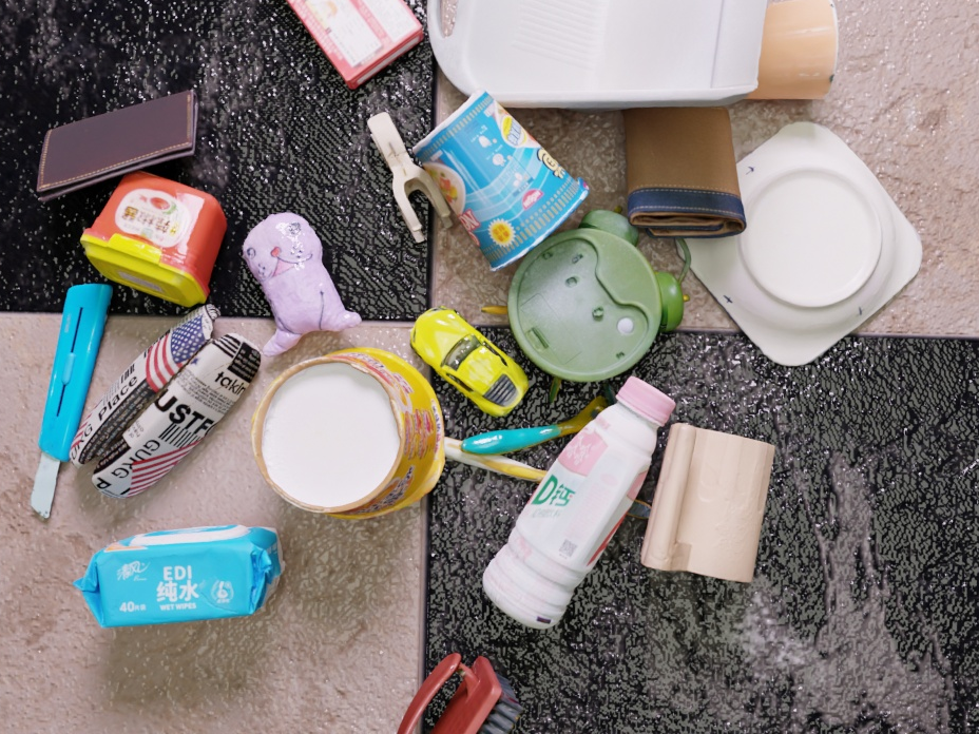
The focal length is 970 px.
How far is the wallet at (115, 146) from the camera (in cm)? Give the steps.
Edge pixels: (38, 168), (196, 117)
Actual size ≈ 12.8 cm
Size in pixels = √((196 − 38)² + (168 − 117)²) = 166 px
Distance from the camera = focal length × actual size ÷ size in pixels = 970 × 12.8 ÷ 166 = 74.8 cm
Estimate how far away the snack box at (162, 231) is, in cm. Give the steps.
Edge pixels: (83, 231), (211, 274)
Actual size ≈ 10.5 cm
Size in pixels = √((211 − 83)² + (274 − 231)²) = 135 px
Distance from the camera = focal length × actual size ÷ size in pixels = 970 × 10.5 ÷ 135 = 75.4 cm
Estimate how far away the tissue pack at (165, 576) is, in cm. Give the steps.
Edge pixels: (74, 585), (281, 565)
Actual size ≈ 15.7 cm
Size in pixels = √((281 − 74)² + (585 − 565)²) = 208 px
Distance from the camera = focal length × actual size ÷ size in pixels = 970 × 15.7 ÷ 208 = 73.2 cm
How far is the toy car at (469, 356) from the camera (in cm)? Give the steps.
Edge pixels: (417, 318), (520, 403)
Actual size ≈ 10.5 cm
Size in pixels = √((520 − 417)² + (403 − 318)²) = 134 px
Distance from the camera = focal length × actual size ÷ size in pixels = 970 × 10.5 ÷ 134 = 76.0 cm
